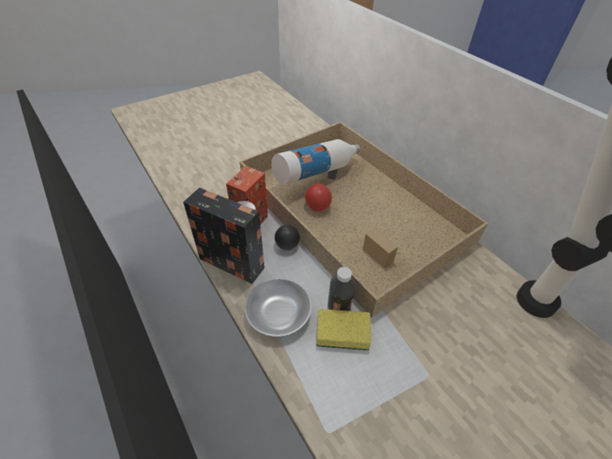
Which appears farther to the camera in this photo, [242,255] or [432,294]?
[432,294]

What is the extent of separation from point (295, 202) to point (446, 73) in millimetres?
555

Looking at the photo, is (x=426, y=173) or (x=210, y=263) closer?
(x=210, y=263)

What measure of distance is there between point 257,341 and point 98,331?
310 mm

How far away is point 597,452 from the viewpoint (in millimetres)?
693

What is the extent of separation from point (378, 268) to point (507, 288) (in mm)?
320

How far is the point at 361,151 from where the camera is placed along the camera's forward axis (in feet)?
4.181

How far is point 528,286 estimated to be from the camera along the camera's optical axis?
0.897 meters

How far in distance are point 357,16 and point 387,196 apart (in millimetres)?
613

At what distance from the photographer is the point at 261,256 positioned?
0.914 m

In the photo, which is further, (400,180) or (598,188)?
(400,180)

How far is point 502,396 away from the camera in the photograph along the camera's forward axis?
75.7cm

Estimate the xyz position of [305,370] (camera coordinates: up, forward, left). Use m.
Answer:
(-0.291, 0.784, 0.002)

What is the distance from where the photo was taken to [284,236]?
956mm

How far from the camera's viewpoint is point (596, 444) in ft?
2.303

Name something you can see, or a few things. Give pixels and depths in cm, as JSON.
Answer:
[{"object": "bottle", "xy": [341, 290], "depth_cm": 80.3}, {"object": "sponge", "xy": [344, 329], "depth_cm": 81.2}, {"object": "box", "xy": [379, 247], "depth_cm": 93.9}]

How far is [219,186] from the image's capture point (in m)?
1.175

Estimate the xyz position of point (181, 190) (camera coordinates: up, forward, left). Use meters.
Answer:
(0.119, 1.156, 0.381)
